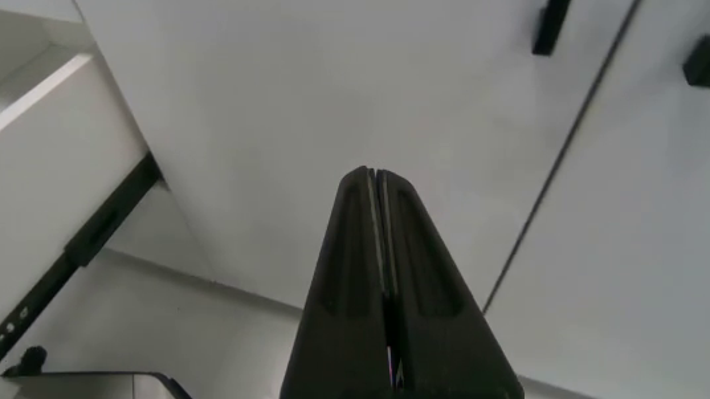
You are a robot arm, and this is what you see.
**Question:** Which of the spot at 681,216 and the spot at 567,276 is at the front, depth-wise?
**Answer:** The spot at 681,216

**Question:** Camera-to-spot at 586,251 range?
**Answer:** Around 36.8 cm

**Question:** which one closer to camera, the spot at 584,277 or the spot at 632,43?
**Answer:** The spot at 632,43

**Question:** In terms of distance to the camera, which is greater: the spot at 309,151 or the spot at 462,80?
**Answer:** The spot at 309,151

